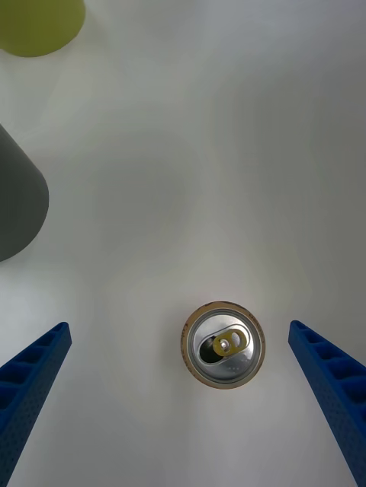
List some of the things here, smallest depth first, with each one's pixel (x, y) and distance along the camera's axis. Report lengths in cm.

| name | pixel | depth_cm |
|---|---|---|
| open soda can | [223, 345] | 22.0 |
| dark gray cup | [24, 189] | 34.0 |
| yellow-green cup | [28, 27] | 42.7 |

